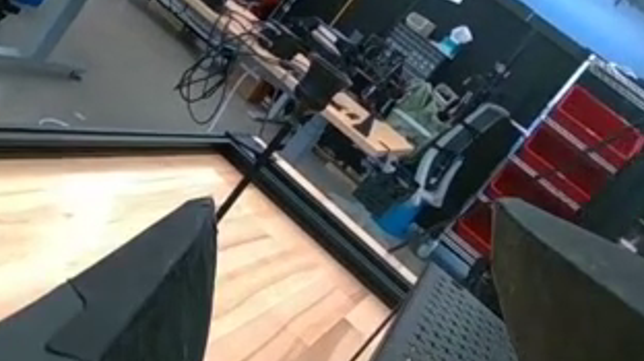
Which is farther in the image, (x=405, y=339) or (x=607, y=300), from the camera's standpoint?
(x=405, y=339)

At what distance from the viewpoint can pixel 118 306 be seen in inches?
2.78

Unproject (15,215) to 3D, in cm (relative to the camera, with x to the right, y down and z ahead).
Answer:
(-20.4, 2.3, 44.0)

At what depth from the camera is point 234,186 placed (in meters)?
0.768

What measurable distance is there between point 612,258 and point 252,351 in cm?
44.6

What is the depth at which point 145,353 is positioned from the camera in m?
0.074

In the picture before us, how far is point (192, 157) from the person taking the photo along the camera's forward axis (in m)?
0.756

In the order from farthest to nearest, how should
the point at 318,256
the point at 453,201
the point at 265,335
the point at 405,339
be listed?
the point at 453,201 > the point at 318,256 > the point at 265,335 > the point at 405,339

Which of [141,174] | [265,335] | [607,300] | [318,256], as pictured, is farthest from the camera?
[318,256]

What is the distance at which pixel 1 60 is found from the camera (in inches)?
106.90

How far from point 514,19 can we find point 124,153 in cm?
422.9

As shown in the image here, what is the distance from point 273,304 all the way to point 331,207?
0.323 metres

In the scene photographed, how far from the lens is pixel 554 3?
14.840 feet

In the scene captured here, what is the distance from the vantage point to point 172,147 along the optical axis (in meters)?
0.723

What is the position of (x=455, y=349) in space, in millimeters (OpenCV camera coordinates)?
(68, 87, 357)

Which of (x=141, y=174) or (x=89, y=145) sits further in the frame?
(x=141, y=174)

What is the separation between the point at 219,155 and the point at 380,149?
1.436 metres

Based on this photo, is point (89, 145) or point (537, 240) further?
point (89, 145)

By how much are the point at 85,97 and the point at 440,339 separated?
3035mm

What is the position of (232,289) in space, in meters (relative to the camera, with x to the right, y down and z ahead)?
(-0.075, 0.090, 0.563)

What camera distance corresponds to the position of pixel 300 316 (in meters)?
0.609

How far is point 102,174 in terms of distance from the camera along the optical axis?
1.876 ft

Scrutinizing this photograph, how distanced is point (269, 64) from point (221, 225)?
163.7cm
